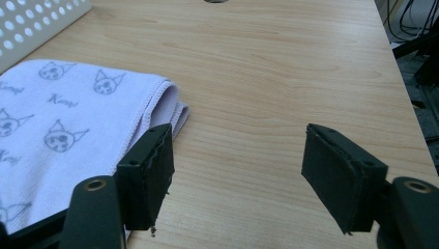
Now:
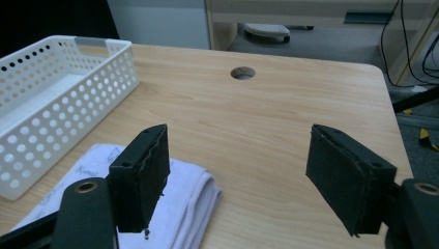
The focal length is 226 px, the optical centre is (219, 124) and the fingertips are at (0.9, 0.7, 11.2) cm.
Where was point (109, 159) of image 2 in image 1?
[41, 72]
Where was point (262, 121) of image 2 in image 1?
[238, 41]
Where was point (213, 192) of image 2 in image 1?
[176, 107]
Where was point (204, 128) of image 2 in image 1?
[170, 49]
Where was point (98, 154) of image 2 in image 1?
[27, 68]
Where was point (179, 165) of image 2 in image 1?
[132, 76]
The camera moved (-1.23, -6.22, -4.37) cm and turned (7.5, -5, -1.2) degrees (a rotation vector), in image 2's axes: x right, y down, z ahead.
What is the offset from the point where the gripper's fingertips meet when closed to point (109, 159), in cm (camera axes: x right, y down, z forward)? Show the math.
Same point in image 1: (41, 72)
Lens distortion: small
Corrected for the turn = (41, 72) rotated by (-7.5, 5, 1.2) degrees = (75, 101)
Parallax in y = 101 − 159 = -58 px
Pixels from centre = 101 − 124 = -23 px
Depth = (focal length × move down − pixels from centre × move ahead) / parallax = (226 × (-6.22) − (-23) × (-4.37)) / (-58) = (-1405.72 − 100.51) / (-58) = -1506.23 / (-58) = 26.0 cm
Right of the camera = (x − centre x) × depth / focal length = (109 − 219) × 26.0 / 226 = -12.7 cm
Down from the camera = (y − centre y) × depth / focal length = (159 − 124) × 26.0 / 226 = 4.0 cm
From the fingertips = (right, down, depth) − fingertips = (-12.7, 4.0, 26.0) − (0.9, 0.7, 11.2) = (-13.6, 3.3, 14.8) cm
If I closed now, would that point be between the fingertips? no
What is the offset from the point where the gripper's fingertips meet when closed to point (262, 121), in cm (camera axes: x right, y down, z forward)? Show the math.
Same point in image 1: (238, 41)
Lens distortion: small
Corrected for the turn = (238, 41) rotated by (-7.5, 5, 1.2) degrees = (258, 73)
Parallax in y = 73 − 121 = -48 px
Pixels from centre = 73 − 124 = -51 px
Depth = (focal length × move down − pixels from centre × move ahead) / parallax = (226 × (-6.22) − (-51) × (-4.37)) / (-48) = (-1405.72 − 222.87) / (-48) = -1628.59 / (-48) = 33.9 cm
Right of the camera ≈ 6.5 cm
Down from the camera ≈ -0.3 cm
From the fingertips = (right, down, depth) − fingertips = (6.5, -0.3, 33.9) − (0.9, 0.7, 11.2) = (5.6, -1.0, 22.7) cm
If I closed now, would that point be between the fingertips? no
